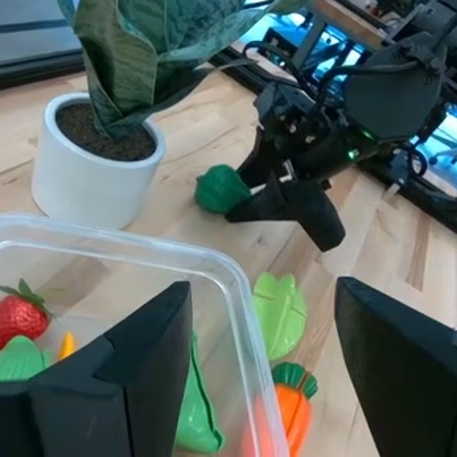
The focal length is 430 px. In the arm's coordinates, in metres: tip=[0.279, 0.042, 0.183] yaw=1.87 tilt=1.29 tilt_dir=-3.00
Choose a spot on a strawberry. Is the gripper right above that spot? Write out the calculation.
Strawberry: at (17, 315)
Spot straight below the gripper: below the image
Offset right in the image ≈ -0.064 m
Offset up in the image ≈ 0.085 m
Image right, in the arm's axes = (cos(yaw), sin(yaw)) = (cos(1.87), sin(1.87)) = (-0.295, 0.956)
Image up, in the arm's axes = (-sin(yaw), cos(yaw)) = (-0.956, -0.295)
Move = offset right * image right + offset up * image up = -0.064 * (-0.295, 0.956) + 0.085 * (-0.956, -0.295) = (-0.062, -0.086) m
Goal = tip + move = (0.279, 0.042) + (-0.062, -0.086) = (0.217, -0.044) m
Length of the move = sqrt((-0.062)^2 + (-0.086)^2) = 0.106 m
Lined up (within 0.02 m)? 0.106 >= 0.02, so no
